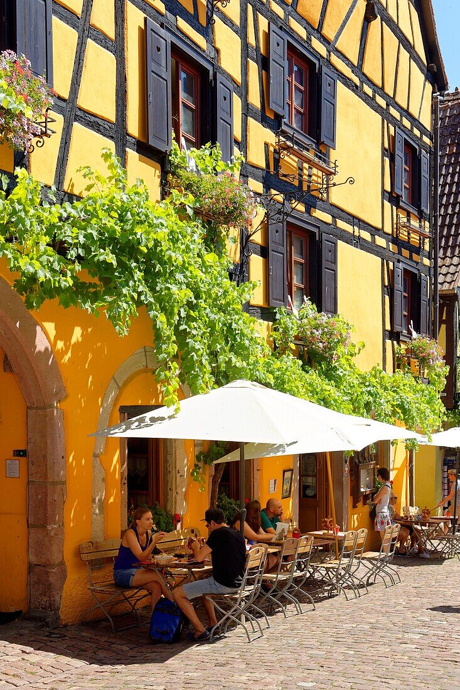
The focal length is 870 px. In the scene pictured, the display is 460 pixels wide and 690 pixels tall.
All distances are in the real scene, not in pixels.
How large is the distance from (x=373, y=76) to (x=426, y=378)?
19.0 feet

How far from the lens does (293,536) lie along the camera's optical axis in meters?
9.84

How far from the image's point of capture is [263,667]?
622 cm

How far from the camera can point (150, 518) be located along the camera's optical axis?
7.69 m

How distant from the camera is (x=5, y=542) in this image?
25.4 ft

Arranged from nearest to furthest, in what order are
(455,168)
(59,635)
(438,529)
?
(59,635), (438,529), (455,168)

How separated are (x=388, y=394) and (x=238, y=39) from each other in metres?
6.32

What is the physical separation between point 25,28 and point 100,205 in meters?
1.58

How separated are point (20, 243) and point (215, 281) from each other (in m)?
2.87

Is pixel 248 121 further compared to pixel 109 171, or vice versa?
pixel 248 121

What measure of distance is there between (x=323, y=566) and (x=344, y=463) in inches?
185

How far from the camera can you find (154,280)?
8.05m

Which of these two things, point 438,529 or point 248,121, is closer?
point 248,121

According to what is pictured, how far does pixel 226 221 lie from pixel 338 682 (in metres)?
5.58

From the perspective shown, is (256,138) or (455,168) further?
(455,168)

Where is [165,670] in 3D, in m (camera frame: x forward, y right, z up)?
(6.18, -0.46, -2.31)

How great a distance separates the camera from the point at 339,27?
14.3 metres

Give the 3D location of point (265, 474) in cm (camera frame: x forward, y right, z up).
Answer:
(1167, 47, -174)

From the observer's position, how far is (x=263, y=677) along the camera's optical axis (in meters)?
5.91

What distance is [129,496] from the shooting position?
10.3 meters

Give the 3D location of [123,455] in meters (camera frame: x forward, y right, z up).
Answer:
(8.71, -1.06, -1.11)

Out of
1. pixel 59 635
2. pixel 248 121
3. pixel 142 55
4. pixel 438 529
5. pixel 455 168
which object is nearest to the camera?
pixel 59 635

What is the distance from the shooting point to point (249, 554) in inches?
291
